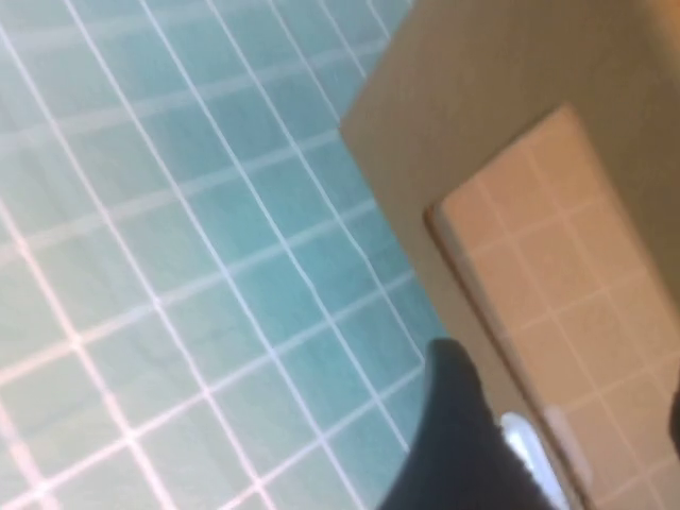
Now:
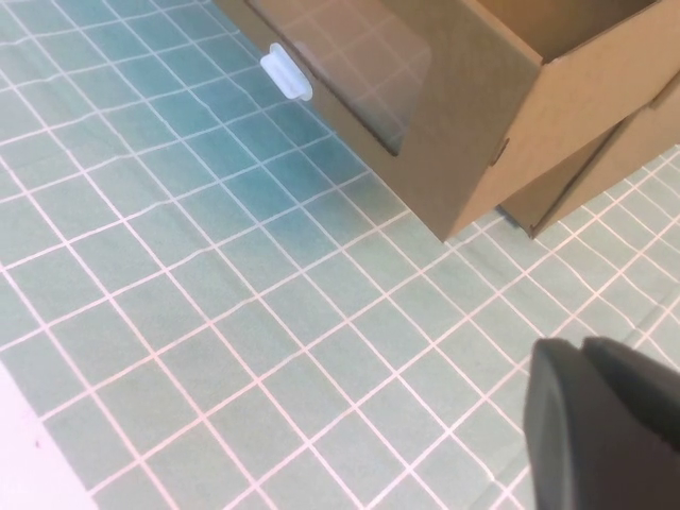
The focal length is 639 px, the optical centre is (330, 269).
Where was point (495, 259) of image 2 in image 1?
out of view
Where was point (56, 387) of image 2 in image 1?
out of view
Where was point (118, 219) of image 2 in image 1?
out of view
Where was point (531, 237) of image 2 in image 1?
out of view
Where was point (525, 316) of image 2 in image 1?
out of view
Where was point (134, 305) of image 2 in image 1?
out of view
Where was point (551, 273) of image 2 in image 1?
out of view
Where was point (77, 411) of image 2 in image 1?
out of view
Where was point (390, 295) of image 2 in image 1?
out of view
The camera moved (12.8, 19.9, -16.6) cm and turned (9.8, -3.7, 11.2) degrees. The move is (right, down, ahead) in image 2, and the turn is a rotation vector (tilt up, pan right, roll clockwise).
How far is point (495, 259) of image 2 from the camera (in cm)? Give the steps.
Match in image 1: out of view, so can't triangulate
Depth by eye ≈ 50.8 cm
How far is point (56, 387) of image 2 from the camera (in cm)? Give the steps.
Match in image 1: out of view, so can't triangulate
Depth by eye ≈ 34.7 cm
